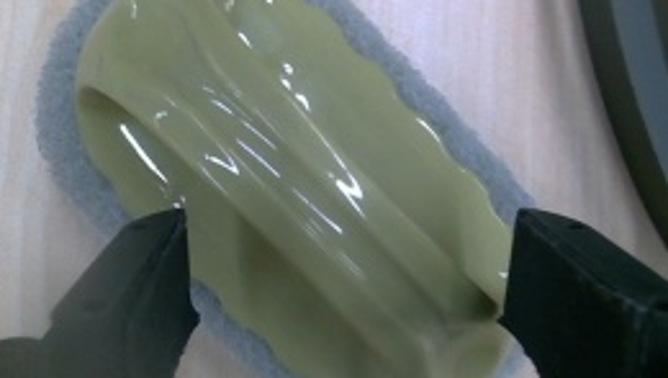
If you stretched a string from the spot at pixel (319,255) straight to the scrubber seen at (283,181), how long would it be, in cm?
=> 1.4cm
From this vantage point, how far off is the scrubber seen at (283,181)?
1: 32.8cm
2: 17.4cm
3: 9.3cm
4: 4.9cm
=> 3: 9.3cm
If I'm looking through this camera, how far away is the spot at pixel (319,255)?
1: 9.5cm
2: 5.0cm
=> 1: 9.5cm
Need depth of the spot at pixel (610,32) from the camera.
1: 15.0cm
2: 7.5cm
3: 10.6cm
4: 21.2cm
=> 1: 15.0cm
